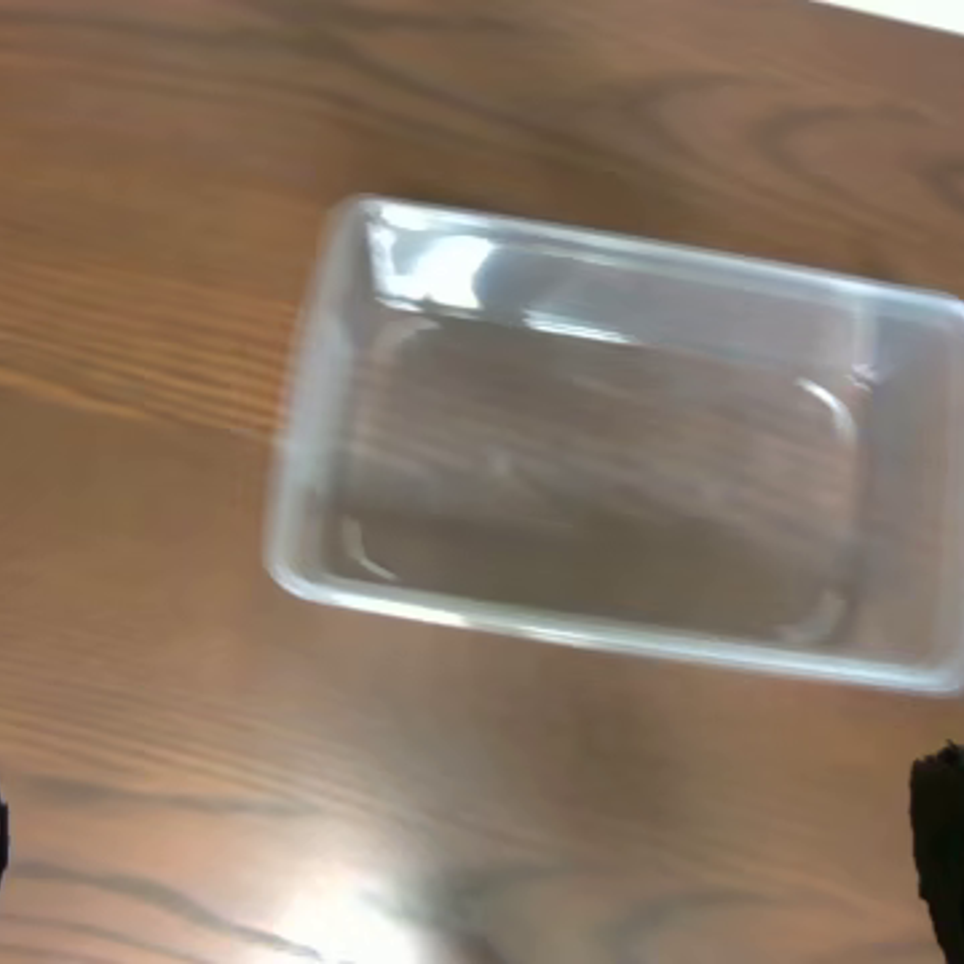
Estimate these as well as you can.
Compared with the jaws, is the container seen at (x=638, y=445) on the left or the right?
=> right
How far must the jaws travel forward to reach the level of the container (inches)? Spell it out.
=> fifteen inches
